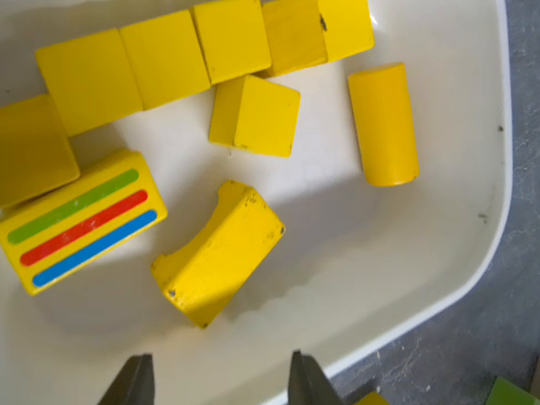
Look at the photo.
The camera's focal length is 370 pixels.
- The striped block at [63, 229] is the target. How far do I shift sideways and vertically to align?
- About 57mm to the left and 8mm up.
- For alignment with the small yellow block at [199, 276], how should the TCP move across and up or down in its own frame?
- It's 8mm to the left and 25mm down in the gripper's frame.
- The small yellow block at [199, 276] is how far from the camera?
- I'd say 162mm.
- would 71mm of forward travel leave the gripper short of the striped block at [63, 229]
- no
